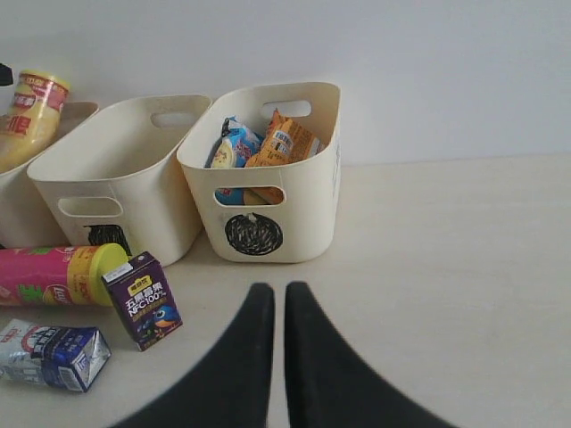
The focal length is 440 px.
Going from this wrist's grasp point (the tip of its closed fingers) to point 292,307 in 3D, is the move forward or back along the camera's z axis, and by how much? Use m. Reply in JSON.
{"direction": "back", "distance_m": 0.021}

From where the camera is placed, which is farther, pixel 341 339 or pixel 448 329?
pixel 448 329

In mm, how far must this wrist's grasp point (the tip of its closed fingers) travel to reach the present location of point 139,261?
350

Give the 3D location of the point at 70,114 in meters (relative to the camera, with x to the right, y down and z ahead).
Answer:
(-0.345, -0.129, 0.714)

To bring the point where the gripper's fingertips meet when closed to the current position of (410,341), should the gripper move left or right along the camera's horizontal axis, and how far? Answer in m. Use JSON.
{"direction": "right", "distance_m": 0.119}

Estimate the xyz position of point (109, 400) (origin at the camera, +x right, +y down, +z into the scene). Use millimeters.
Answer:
(-161, 190, 409)

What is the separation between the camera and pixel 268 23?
59.6cm

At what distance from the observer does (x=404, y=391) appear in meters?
0.373

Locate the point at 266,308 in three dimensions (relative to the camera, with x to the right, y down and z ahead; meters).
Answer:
(-0.004, 0.026, 0.099)

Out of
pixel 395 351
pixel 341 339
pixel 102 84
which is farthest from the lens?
pixel 102 84

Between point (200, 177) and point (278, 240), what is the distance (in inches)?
4.50

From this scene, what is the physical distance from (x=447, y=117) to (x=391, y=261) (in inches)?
9.93

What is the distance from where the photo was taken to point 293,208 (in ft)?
1.554

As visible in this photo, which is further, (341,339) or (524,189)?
(524,189)

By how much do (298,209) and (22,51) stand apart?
0.516 m

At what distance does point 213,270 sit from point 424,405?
0.917 ft

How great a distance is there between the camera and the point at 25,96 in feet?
2.067

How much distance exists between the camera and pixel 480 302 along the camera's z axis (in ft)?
1.446

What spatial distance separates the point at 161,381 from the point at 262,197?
20.9 cm

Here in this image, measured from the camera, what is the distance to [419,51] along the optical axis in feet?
1.928

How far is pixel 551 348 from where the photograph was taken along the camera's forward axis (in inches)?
15.22

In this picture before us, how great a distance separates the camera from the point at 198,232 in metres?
0.597

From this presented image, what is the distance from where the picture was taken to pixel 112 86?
688 millimetres

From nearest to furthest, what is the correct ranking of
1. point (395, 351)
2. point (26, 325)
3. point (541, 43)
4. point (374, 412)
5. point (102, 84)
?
point (374, 412), point (395, 351), point (26, 325), point (541, 43), point (102, 84)

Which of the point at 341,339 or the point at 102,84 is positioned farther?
the point at 102,84

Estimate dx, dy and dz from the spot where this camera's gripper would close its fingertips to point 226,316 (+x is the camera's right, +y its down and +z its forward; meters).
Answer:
(-0.062, 0.099, 0.355)

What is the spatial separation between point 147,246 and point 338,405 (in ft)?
1.613
